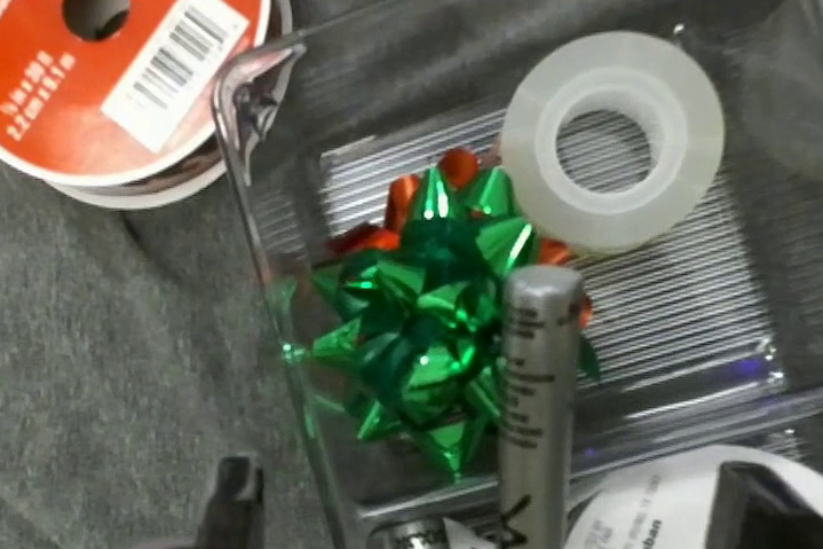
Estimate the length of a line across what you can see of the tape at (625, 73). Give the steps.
Real span: about 5.5 cm
Opposite edges: (565, 44), (660, 234)
Span in pixels = sqrt((660 - 565)^2 + (234 - 44)^2) = 212 px
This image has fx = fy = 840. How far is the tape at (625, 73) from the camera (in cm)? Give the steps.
Distance = focal length * real span / span in pixels = 840 * 5.5 / 212 = 21.8 cm
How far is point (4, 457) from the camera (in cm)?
27.4
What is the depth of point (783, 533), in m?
0.136
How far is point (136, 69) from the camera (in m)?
0.233
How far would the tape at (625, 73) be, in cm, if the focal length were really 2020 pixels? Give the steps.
Distance = focal length * real span / span in pixels = 2020 * 5.5 / 212 = 52.4 cm
